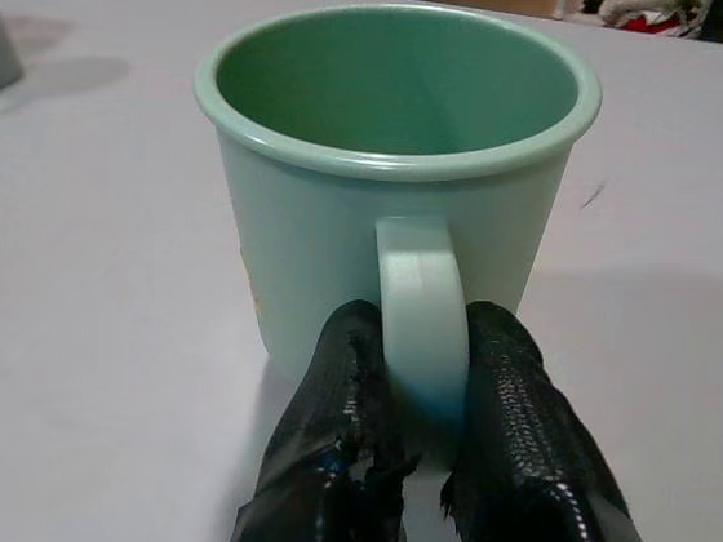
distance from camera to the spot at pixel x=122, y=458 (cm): 15.0
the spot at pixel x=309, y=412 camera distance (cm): 6.3
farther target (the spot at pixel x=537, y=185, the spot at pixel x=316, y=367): spot at pixel x=537, y=185
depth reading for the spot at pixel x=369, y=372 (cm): 6.6
